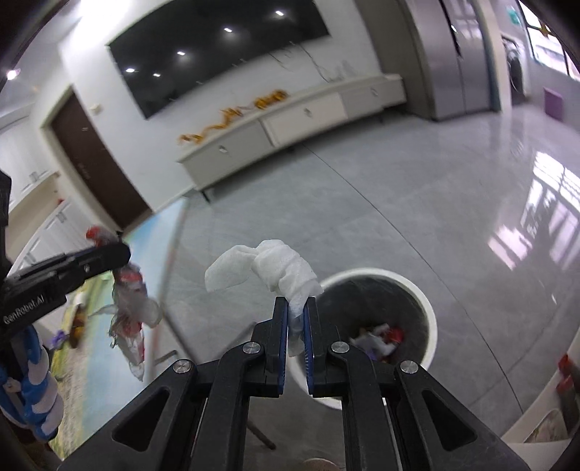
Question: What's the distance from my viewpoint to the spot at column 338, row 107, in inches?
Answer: 53.4 inches

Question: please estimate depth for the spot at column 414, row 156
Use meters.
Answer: 1.048 meters

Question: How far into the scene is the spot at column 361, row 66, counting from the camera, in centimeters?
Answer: 137.9 centimeters

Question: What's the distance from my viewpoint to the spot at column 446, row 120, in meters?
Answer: 1.235 meters

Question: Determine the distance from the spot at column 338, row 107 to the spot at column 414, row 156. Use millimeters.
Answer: 680 millimeters

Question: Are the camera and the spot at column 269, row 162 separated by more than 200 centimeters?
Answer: No

